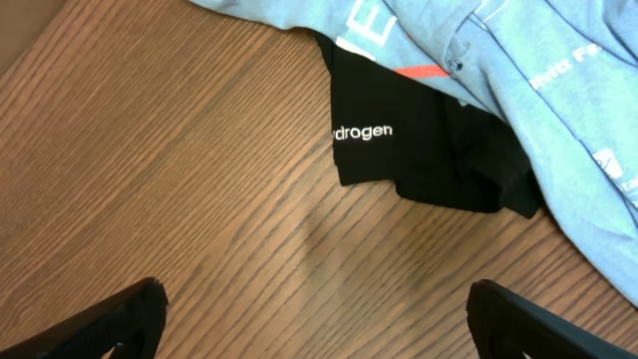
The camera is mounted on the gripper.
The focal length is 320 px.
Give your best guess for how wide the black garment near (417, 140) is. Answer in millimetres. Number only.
69
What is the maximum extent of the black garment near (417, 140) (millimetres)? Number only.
147
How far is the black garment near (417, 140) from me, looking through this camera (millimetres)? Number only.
215
